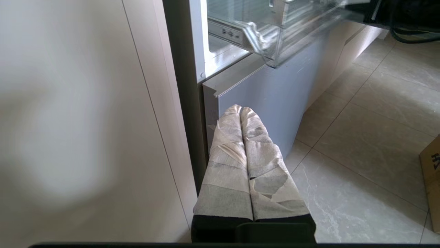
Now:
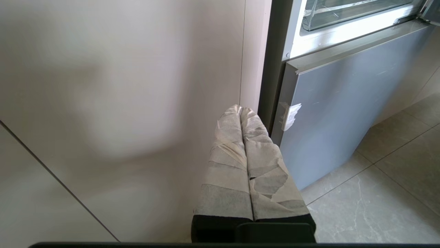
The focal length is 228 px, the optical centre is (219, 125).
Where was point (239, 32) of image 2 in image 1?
[133, 64]
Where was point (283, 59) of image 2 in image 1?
[198, 80]
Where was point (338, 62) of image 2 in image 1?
[257, 73]
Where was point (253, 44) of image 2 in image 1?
[157, 73]
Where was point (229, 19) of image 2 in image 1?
[113, 53]
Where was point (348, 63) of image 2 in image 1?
[266, 70]
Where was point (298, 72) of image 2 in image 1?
[217, 94]
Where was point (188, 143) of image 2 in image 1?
[109, 202]
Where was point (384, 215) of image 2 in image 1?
[331, 194]
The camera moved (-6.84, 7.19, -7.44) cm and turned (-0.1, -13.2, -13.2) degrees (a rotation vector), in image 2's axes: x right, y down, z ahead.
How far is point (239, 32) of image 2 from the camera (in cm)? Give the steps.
In image 1: (133, 64)
Lens distortion: small
Without the rotation = (133, 64) rotated by (0.1, 13.2, 13.2) degrees = (204, 55)
Parallax in x = 204 - 239 = -35 px
Pixels from centre = 204 - 219 = -15 px
Depth = (focal length * move right - pixels from centre * move ahead) / parallax = (228 * (-6.84) - (-15) * (-7.44)) / (-35) = (-1559.52 - 111.6) / (-35) = -1671.12 / (-35) = 47.7 cm
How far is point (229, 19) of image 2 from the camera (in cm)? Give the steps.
In image 1: (113, 53)
Lens distortion: small
Without the rotation = (113, 53) rotated by (0.1, 13.2, 13.2) degrees = (189, 42)
Parallax in x = 189 - 229 = -40 px
Pixels from centre = 189 - 219 = -30 px
Depth = (focal length * move right - pixels from centre * move ahead) / parallax = (228 * (-6.84) - (-30) * (-7.44)) / (-40) = (-1559.52 - 223.2) / (-40) = -1782.72 / (-40) = 44.6 cm
